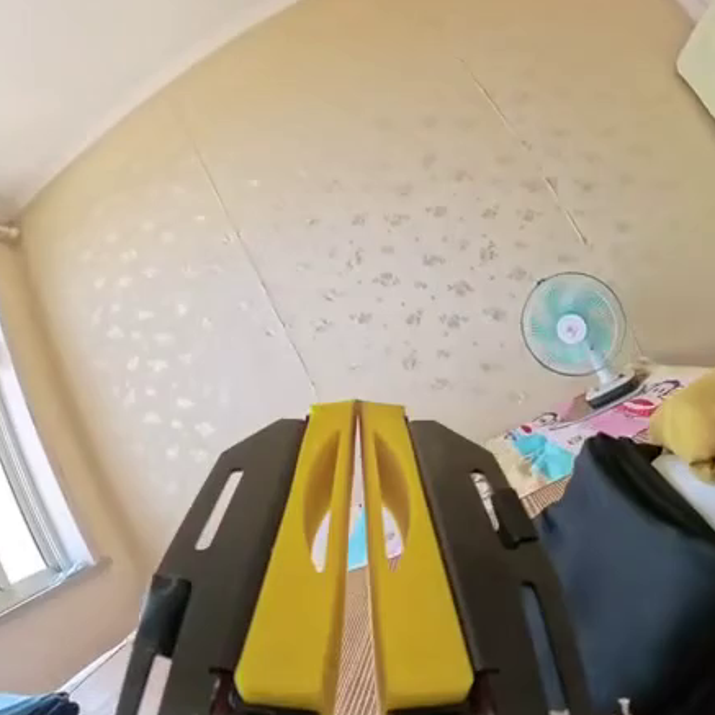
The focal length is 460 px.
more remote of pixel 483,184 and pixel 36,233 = pixel 36,233
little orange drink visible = no
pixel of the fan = 575,329
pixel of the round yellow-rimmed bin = not in view
